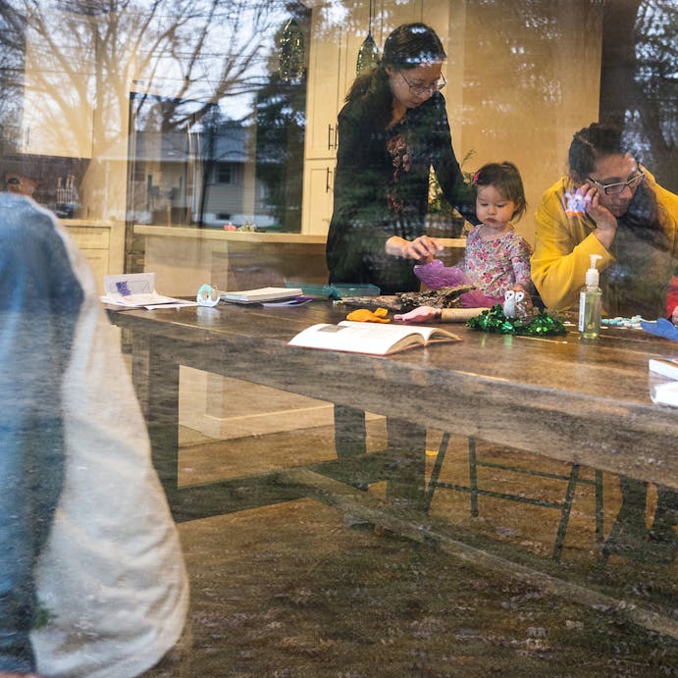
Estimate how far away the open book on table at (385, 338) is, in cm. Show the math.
Endpoints: (304, 329), (457, 341)
Physical span ≈ 23.5 cm
Apparent span = √((457 − 304)² + (341 − 329)²) = 153 px
Focal length ≈ 870 px
Depth = focal length × physical span ÷ apparent span = 870 × 23.5 ÷ 153 = 133.6 cm
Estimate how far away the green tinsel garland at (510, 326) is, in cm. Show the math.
Endpoints: (466, 322), (566, 334)
Physical span ≈ 17.9 cm
Apparent span = √((566 − 466)² + (334 − 322)²) = 101 px
Depth = focal length × physical span ÷ apparent span = 870 × 17.9 ÷ 101 = 154.2 cm
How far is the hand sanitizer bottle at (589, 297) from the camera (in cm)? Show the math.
Endpoints: (592, 254), (588, 338)
Physical span ≈ 14.3 cm
Apparent span = √((592 − 588)² + (338 − 254)²) = 84 px
Depth = focal length × physical span ÷ apparent span = 870 × 14.3 ÷ 84 = 148.1 cm
